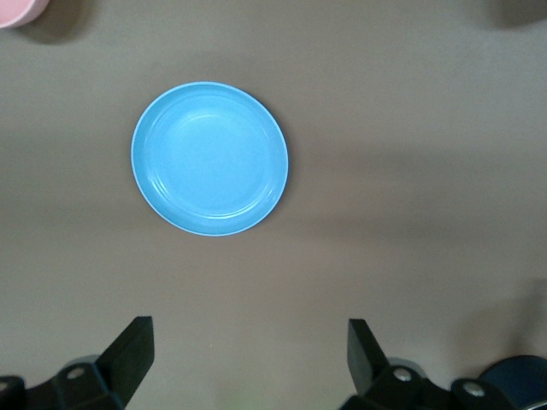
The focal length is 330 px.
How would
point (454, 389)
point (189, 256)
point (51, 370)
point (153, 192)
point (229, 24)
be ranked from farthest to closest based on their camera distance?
point (51, 370), point (189, 256), point (153, 192), point (229, 24), point (454, 389)

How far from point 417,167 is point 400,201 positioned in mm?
50

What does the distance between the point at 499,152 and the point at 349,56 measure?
236mm

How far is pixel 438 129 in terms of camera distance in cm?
42.3

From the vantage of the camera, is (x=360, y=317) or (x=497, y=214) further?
(x=360, y=317)

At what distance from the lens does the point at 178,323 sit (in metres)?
0.529

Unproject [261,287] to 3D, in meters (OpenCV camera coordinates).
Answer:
(-0.021, 0.124, 0.505)

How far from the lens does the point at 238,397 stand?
585mm

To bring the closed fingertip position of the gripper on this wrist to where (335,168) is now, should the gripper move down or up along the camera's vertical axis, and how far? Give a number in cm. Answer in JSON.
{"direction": "up", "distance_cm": 11.0}

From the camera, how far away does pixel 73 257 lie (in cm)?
49.1

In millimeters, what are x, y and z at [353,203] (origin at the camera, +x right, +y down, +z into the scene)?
(108, -4, 458)

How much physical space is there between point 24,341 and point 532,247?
0.813 metres

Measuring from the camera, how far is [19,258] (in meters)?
0.492

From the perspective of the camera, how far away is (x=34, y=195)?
45.8cm

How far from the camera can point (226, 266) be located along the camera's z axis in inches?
19.42

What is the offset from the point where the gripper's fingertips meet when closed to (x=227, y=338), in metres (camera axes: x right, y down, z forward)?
(-0.067, 0.157, 0.375)

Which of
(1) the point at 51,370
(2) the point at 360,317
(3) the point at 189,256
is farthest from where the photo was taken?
(1) the point at 51,370

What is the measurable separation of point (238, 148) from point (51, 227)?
0.982 feet

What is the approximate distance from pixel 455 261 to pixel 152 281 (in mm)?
457

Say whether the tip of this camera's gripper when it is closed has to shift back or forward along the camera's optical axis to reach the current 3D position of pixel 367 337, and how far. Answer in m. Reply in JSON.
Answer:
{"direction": "back", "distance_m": 0.036}

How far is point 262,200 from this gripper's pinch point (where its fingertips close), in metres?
0.286

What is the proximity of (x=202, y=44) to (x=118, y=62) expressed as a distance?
0.106 metres

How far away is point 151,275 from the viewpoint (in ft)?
1.639

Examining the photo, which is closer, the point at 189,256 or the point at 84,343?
the point at 189,256

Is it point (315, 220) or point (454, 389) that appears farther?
point (315, 220)

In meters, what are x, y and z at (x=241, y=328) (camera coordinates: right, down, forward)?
(-0.055, 0.197, 0.532)

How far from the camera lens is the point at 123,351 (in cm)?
12.0
